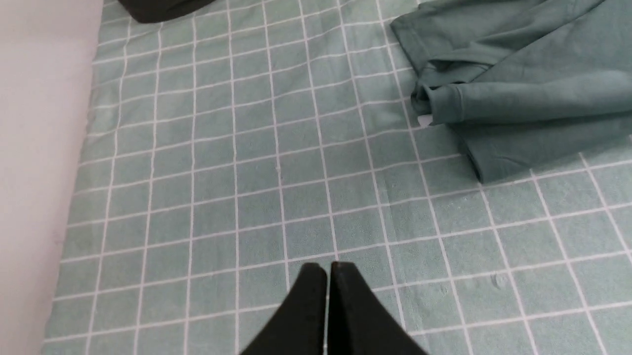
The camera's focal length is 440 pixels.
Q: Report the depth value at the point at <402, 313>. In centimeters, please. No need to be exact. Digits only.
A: 37
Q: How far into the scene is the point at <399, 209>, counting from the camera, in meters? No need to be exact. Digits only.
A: 0.42
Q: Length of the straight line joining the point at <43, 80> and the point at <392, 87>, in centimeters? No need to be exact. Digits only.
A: 48
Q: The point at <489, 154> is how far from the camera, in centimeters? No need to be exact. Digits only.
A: 40
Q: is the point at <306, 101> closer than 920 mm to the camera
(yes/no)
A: yes
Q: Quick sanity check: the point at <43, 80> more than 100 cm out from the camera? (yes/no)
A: no
